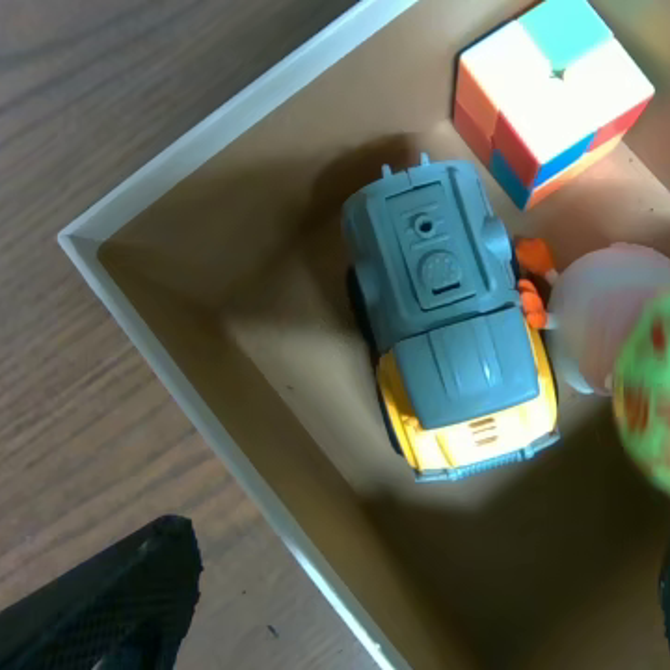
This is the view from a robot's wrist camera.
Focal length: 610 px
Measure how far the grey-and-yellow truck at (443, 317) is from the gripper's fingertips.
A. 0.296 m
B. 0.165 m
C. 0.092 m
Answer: C
